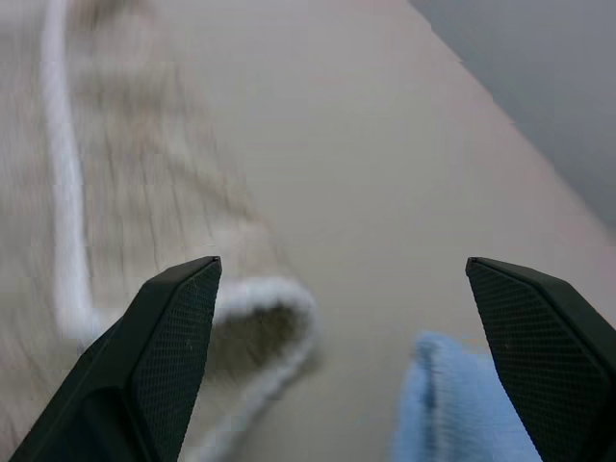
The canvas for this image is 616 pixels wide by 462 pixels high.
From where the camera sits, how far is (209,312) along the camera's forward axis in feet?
0.312

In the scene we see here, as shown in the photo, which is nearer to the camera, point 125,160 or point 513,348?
point 513,348

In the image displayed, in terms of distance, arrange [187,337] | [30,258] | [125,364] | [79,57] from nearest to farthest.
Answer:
[125,364] → [187,337] → [30,258] → [79,57]

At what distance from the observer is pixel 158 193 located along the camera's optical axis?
0.149 meters

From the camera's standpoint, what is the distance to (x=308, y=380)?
0.482 ft

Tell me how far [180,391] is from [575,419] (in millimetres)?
70

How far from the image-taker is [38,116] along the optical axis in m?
0.142

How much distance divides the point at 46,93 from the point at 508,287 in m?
0.173

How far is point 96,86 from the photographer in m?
0.159

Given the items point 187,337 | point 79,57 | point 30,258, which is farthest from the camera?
point 79,57

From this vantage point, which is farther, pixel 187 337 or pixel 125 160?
pixel 125 160

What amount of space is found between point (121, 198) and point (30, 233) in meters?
0.031

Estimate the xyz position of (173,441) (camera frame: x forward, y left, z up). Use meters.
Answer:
(0.070, 0.024, -0.039)

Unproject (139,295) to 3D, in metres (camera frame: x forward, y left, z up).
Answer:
(0.072, 0.031, -0.012)

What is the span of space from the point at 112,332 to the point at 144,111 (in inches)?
5.01

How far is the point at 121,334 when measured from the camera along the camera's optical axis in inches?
2.48

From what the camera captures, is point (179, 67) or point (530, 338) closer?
point (530, 338)

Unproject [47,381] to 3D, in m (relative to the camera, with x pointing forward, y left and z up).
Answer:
(0.105, 0.072, -0.042)

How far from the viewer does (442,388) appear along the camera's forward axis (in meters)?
0.154

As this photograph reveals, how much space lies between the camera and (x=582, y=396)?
61mm

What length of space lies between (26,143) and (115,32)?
0.262ft

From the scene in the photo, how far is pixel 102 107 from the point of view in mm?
155

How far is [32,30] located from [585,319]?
0.707 ft
